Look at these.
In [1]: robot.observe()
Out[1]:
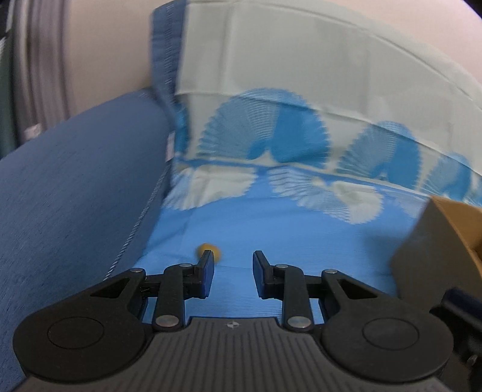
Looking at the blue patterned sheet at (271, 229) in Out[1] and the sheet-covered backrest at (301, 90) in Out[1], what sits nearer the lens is the blue patterned sheet.
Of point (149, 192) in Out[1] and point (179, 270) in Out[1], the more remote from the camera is point (149, 192) in Out[1].
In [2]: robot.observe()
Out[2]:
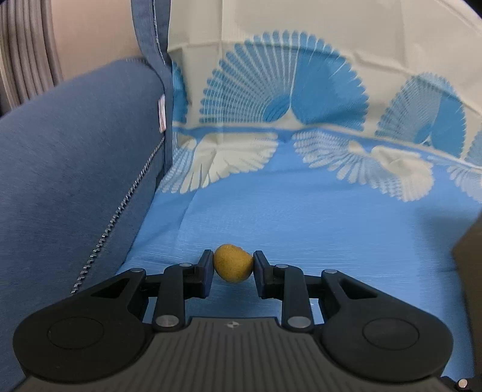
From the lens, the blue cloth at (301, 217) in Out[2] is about 9.4 in away.
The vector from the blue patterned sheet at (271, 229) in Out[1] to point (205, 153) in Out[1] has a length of 8.5 in.
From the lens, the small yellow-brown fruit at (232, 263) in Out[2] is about 5.2 in away.
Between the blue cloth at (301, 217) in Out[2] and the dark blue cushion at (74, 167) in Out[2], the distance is 8.9 in.
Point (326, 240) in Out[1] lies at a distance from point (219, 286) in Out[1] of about 7.3 in.
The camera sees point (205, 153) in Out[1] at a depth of 18.0 in.
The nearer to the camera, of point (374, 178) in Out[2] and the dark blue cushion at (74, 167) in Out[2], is the dark blue cushion at (74, 167) in Out[2].
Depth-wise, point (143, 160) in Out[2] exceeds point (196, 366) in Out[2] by 8.7 in.
